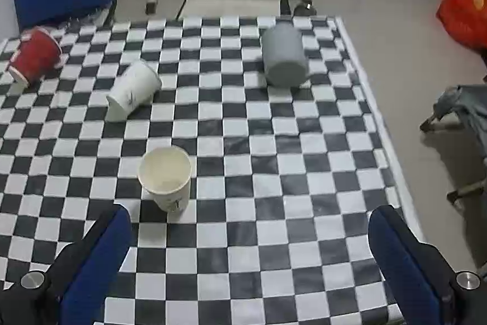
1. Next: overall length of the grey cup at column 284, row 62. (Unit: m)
Maybe 0.142 m.
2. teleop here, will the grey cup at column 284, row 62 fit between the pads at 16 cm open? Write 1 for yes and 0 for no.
1
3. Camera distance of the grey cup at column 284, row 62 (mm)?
It's 625 mm away.
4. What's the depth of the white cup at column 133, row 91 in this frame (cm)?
Looks like 58.4 cm.
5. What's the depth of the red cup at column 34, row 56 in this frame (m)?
That's 0.626 m.
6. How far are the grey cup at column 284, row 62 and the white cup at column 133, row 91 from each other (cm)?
It comes to 27.7 cm.
